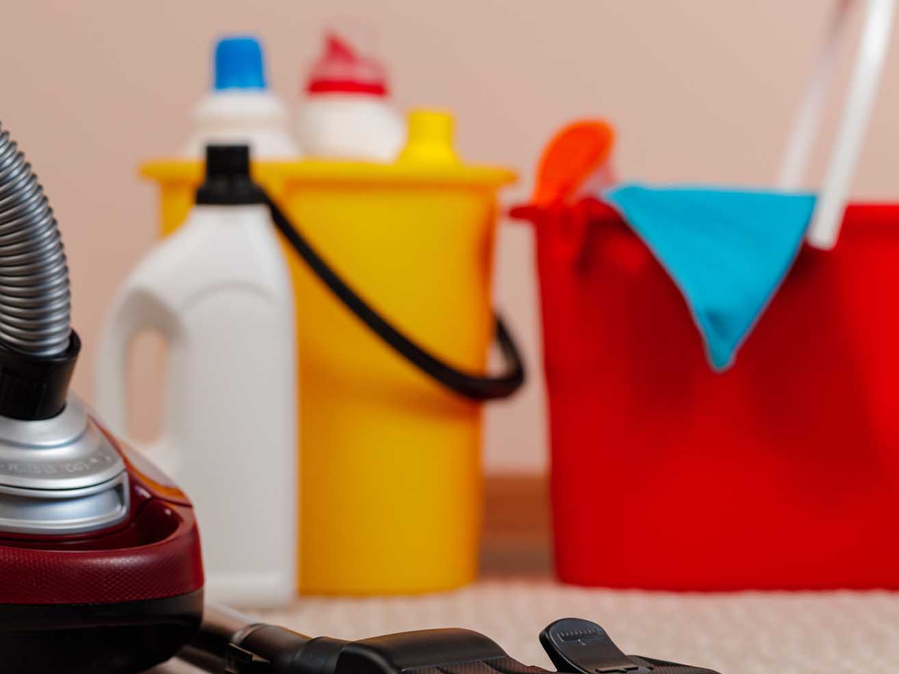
Quick one: is the white detergent bottle at (219, 380) under 0.3 m wide?
(1) No
(2) Yes
(2) Yes

What is the longest measurement of the yellow bucket at (369, 387)?
(1) 0.3 m
(2) 0.6 m
(3) 0.2 m
(4) 1.0 m
(1) 0.3 m

So how far is the blue cleaning cloth at (719, 251) from the vacuum wand at (261, 655)?
(1) 0.3 m
(2) 0.5 m
(3) 0.2 m
(4) 0.9 m
(2) 0.5 m

From the image, estimate how long the white detergent bottle at (219, 380) really is. A rough figure will do.
0.3 m

As seen in the photo, which lies farther from the camera: the blue cleaning cloth or the vacuum wand?
(1) the blue cleaning cloth
(2) the vacuum wand
(1) the blue cleaning cloth

What is the depth value of the white detergent bottle at (219, 380)?
(1) 2.1 m
(2) 1.4 m
(2) 1.4 m

